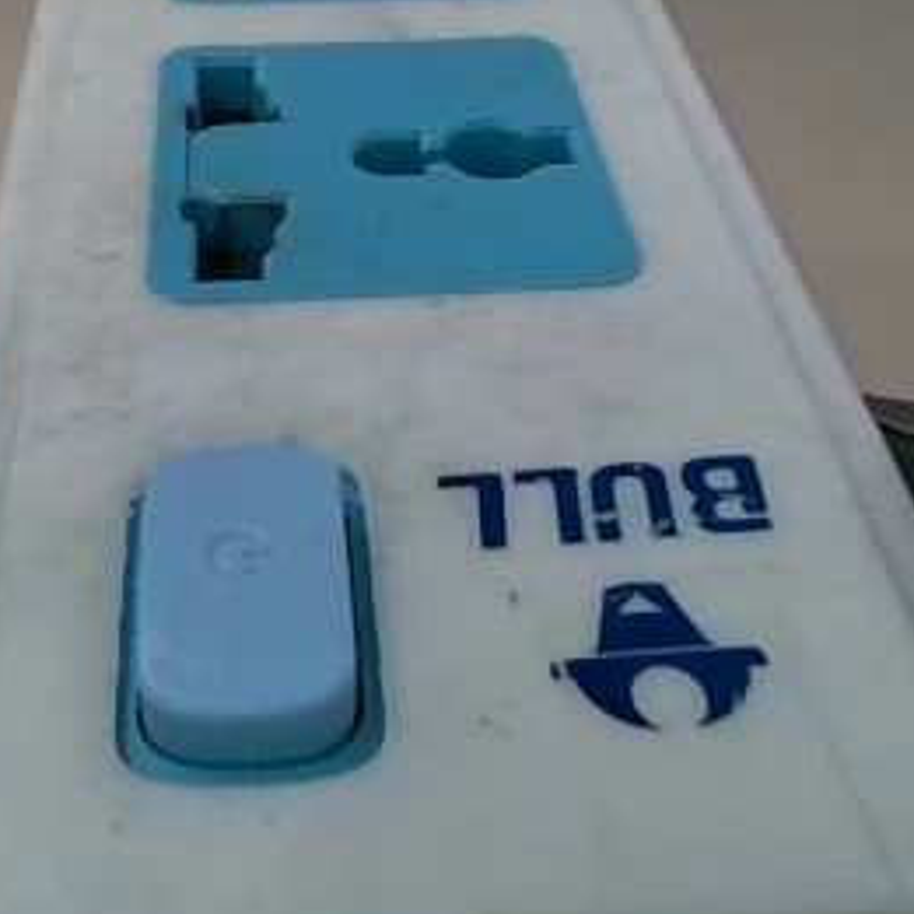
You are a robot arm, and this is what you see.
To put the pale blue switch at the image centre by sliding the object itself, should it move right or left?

right

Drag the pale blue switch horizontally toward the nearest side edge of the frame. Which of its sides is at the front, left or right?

left

